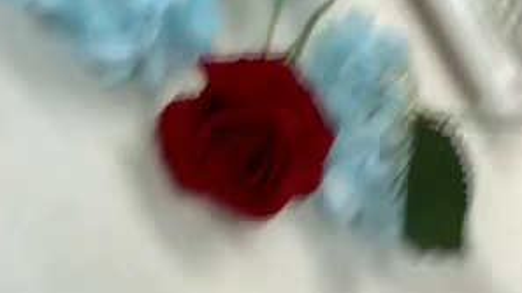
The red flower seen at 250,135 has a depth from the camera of 354 mm.
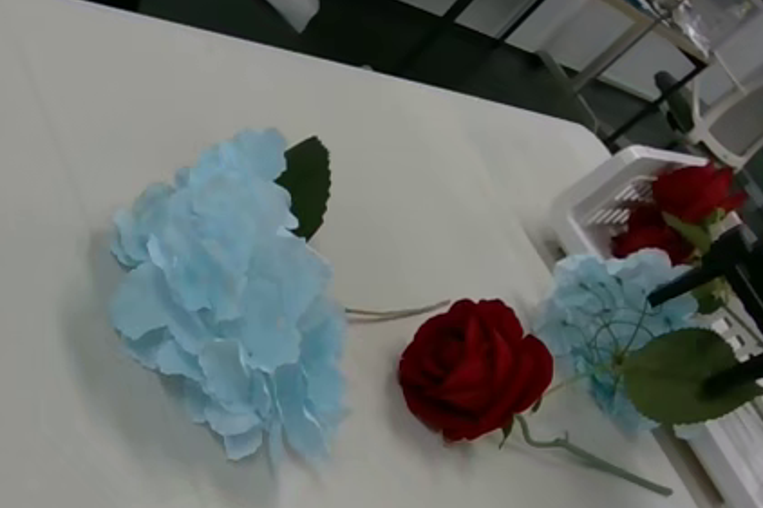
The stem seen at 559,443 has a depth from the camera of 531 mm.
